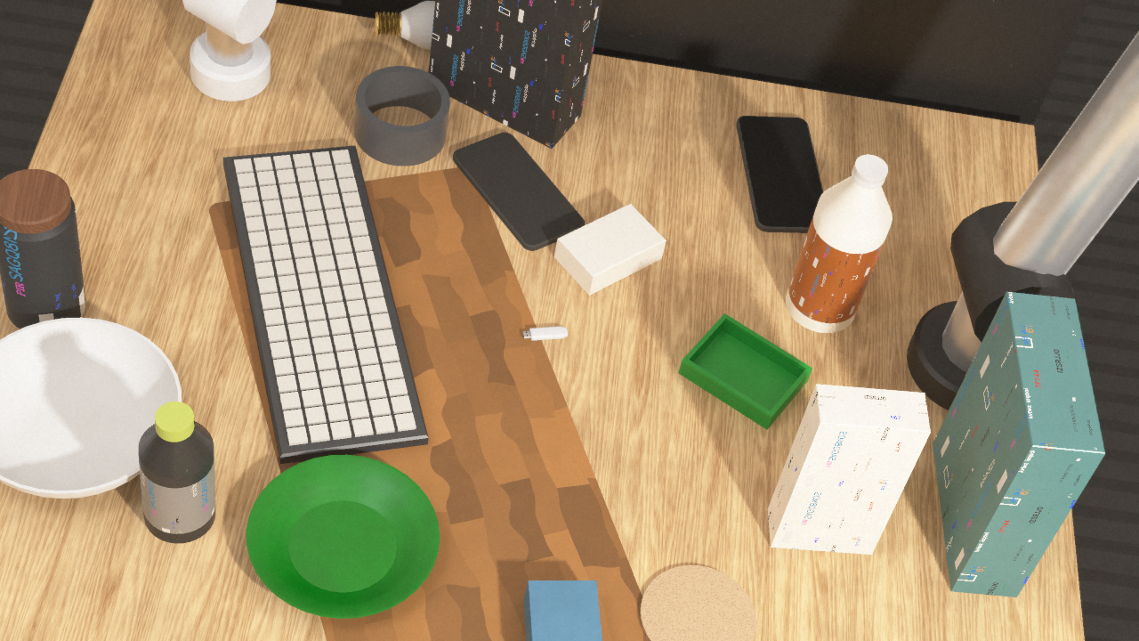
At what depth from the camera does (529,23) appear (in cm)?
177.9

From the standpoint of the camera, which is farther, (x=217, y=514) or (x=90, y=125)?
(x=90, y=125)

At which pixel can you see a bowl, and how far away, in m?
[77,405], 1.604 m

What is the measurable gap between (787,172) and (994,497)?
0.496 meters

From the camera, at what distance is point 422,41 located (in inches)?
75.65

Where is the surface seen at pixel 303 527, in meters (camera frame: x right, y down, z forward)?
(-0.223, 0.174, 1.556)

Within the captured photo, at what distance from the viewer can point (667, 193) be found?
1863 millimetres

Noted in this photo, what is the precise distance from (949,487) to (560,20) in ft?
1.854

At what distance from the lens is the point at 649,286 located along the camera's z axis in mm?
1782

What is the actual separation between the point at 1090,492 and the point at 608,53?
3.703ft

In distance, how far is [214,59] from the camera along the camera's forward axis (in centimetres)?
184.2

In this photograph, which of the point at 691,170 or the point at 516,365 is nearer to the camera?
the point at 516,365

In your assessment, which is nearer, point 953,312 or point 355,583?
point 355,583

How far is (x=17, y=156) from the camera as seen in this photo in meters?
2.842

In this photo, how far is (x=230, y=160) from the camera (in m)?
1.794

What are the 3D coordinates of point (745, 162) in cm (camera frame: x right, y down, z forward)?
(18.0, -16.2, 189.5)

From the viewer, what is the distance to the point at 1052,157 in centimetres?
155.7

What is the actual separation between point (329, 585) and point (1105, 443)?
159.2cm
